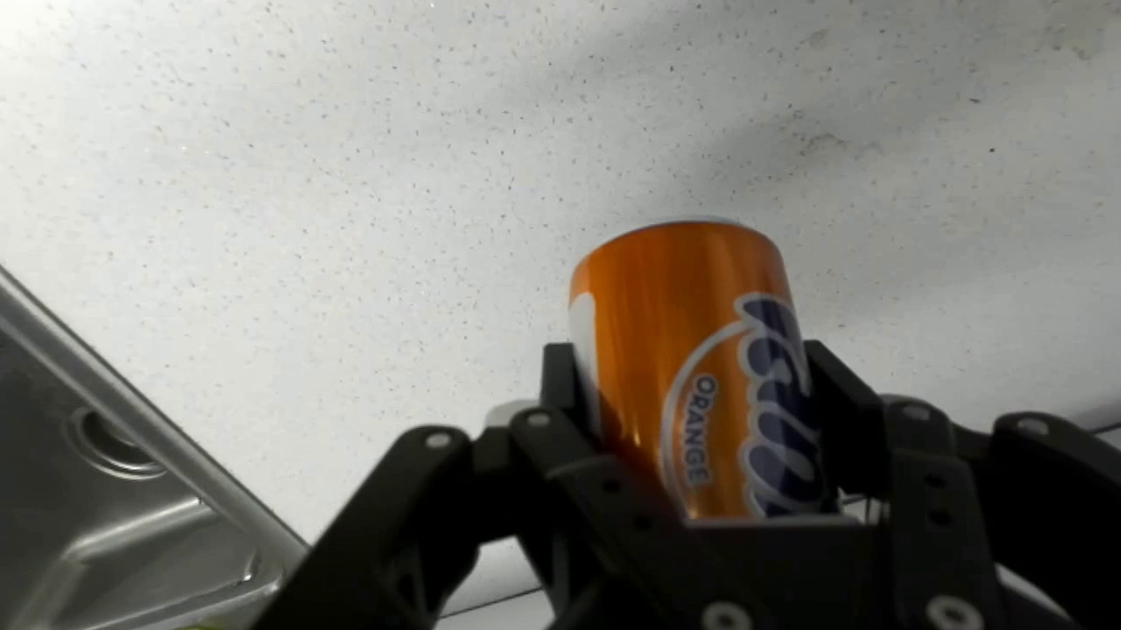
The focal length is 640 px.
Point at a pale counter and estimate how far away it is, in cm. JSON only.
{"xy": [350, 211], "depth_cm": 41.1}
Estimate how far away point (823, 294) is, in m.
0.447
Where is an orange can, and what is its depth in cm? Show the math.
Location: (692, 306)
Edges: (586, 391), (805, 357)
Apparent span = √((805 - 586)² + (391 - 357)²) = 222 px
Real span ≈ 4.9 cm
Distance = focal length × real span / apparent span = 640 × 4.9 / 222 = 14.1 cm
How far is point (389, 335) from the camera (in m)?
0.464
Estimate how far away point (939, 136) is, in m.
0.386
